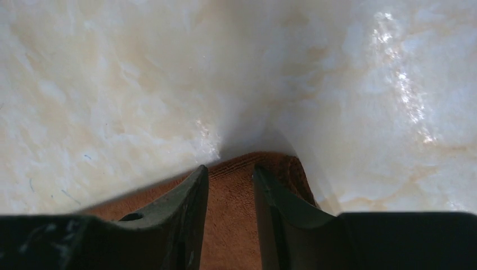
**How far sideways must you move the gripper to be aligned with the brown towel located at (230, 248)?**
0.2cm to the left.

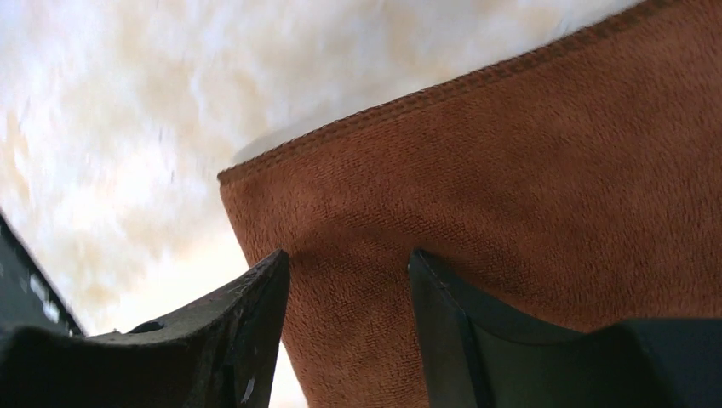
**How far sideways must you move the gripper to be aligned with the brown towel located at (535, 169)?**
6.6cm to the right.

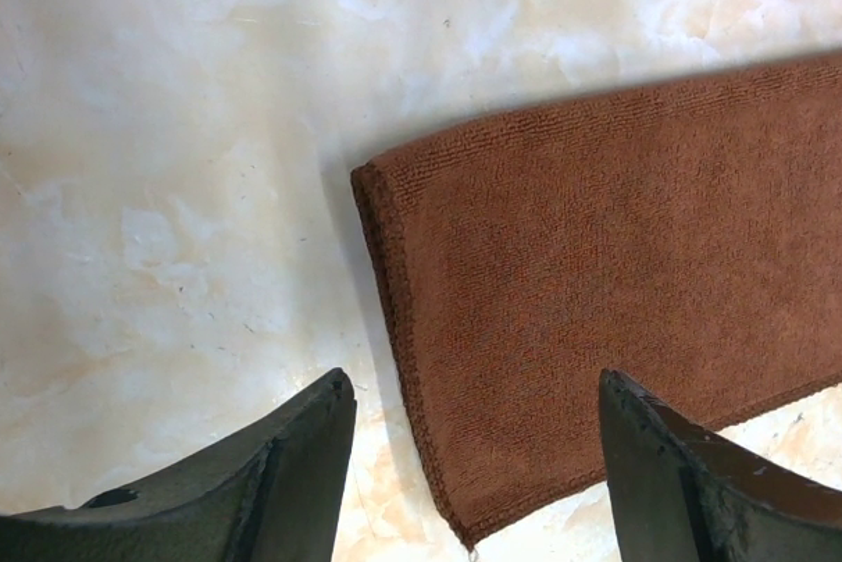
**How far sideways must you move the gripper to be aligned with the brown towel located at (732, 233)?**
10.1cm to the right.

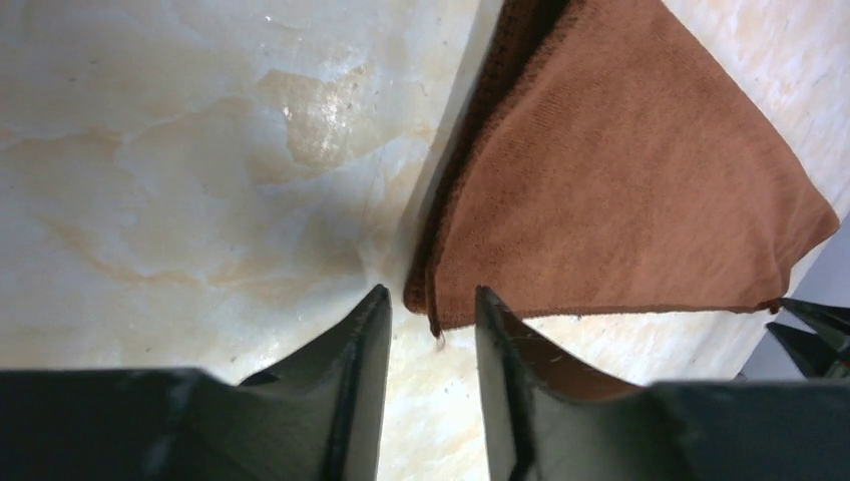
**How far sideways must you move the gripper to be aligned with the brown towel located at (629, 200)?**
10.5cm to the right.

